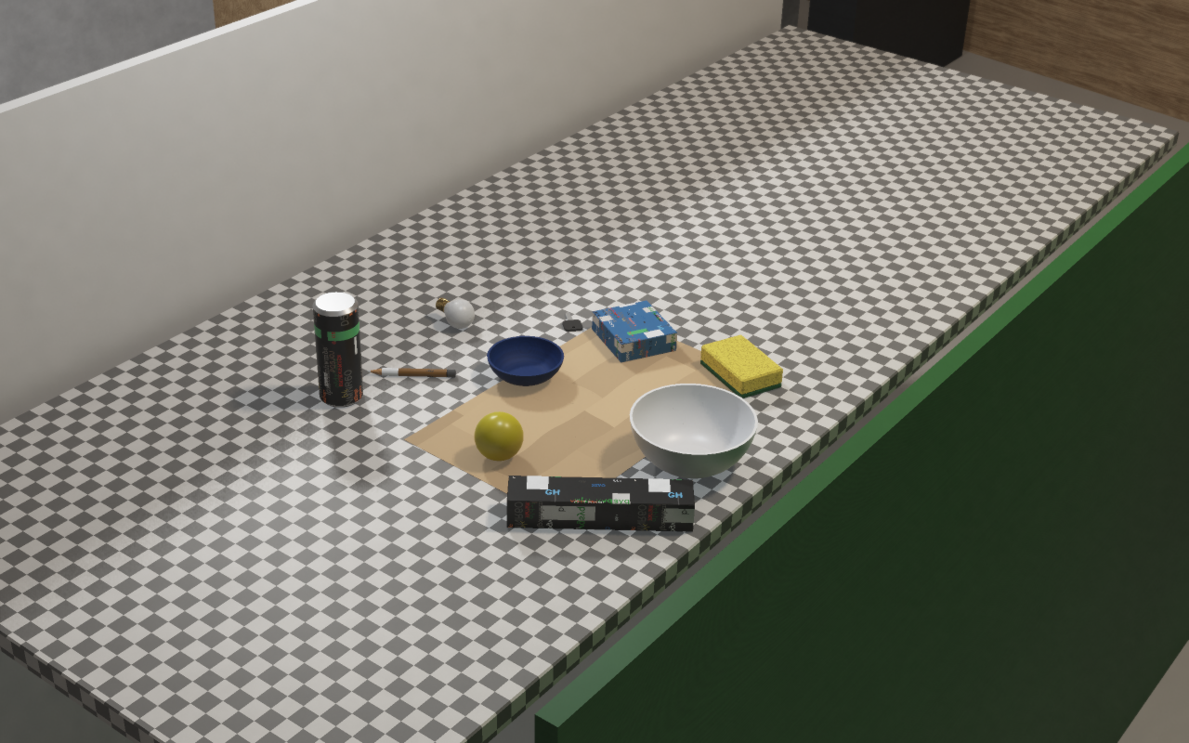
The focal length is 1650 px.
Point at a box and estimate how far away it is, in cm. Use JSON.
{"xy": [633, 331], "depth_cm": 210.5}
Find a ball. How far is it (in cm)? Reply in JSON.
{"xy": [499, 436], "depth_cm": 186.7}
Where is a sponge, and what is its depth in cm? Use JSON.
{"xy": [741, 366], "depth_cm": 204.0}
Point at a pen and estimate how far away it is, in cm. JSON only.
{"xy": [414, 372], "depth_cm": 204.7}
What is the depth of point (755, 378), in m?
2.021
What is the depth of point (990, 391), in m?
1.609
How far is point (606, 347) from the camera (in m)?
2.123
